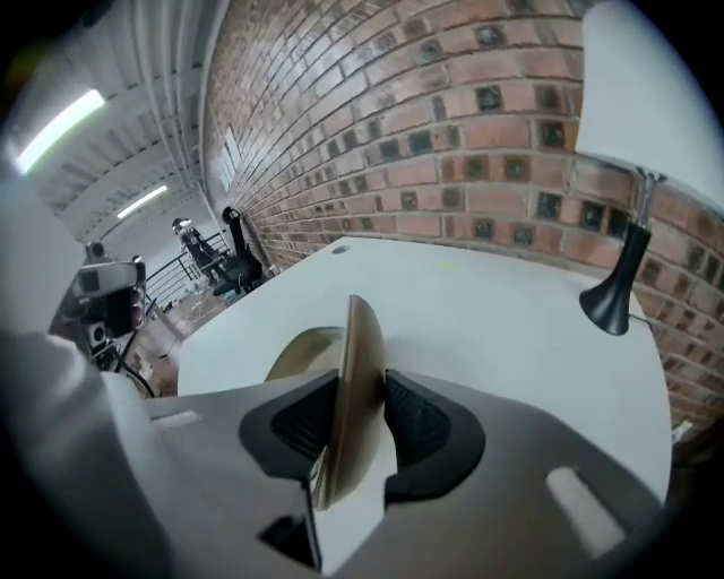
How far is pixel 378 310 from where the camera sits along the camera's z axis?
10.44 inches

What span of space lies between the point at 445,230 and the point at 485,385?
12.67 inches

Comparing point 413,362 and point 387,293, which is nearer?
point 413,362

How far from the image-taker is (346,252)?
1.561 feet

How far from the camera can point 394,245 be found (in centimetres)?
43.9

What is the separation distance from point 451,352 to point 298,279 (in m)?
0.371

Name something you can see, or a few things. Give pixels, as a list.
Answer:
- raised lid [355,338]

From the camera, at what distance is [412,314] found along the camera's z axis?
241 mm

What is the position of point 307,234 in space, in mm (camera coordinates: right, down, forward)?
(-289, -265, 798)

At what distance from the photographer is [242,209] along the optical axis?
4.617ft

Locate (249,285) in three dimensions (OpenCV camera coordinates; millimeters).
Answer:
(-1285, -33, 1680)

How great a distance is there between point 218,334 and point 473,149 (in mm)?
624

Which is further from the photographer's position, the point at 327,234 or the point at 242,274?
the point at 242,274

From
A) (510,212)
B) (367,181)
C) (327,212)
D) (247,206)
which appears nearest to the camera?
(510,212)

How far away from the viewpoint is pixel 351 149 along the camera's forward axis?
38.1 cm

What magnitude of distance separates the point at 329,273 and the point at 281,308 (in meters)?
0.138

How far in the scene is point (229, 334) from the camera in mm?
297

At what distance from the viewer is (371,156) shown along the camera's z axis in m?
0.360
